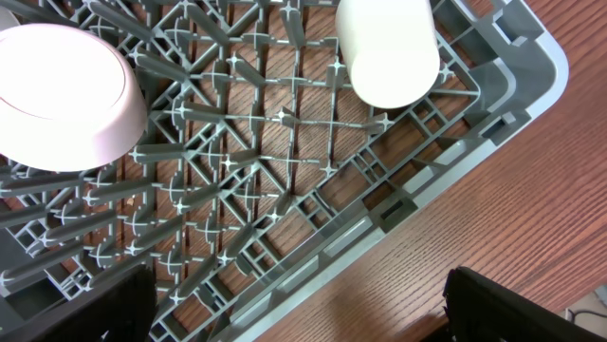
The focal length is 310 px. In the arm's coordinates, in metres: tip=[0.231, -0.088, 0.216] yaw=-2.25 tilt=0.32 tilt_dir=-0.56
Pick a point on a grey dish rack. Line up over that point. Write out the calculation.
Grey dish rack: pixel (503, 55)
Going straight down, the gripper lands at: (311, 181)
Gap right in the image ≈ 0.146 m
Gap up in the image ≈ 0.107 m
Image right, in the arm's axes = (cos(yaw), sin(yaw)) = (cos(-2.25), sin(-2.25)) = (-0.628, -0.778)
Image up, in the arm's axes = (-sin(yaw), cos(yaw)) = (0.778, -0.628)
Move = gap right × image right + gap up × image up = 0.146 × (-0.628, -0.778) + 0.107 × (0.778, -0.628) = (-0.008, -0.181) m
New position = tip + move = (0.231, -0.088) + (-0.008, -0.181) = (0.223, -0.269) m
Distance to move = √((-0.008)² + (-0.181)²) = 0.181 m
Lined up already (within 0.02 m)? 0.181 ≥ 0.02, so no
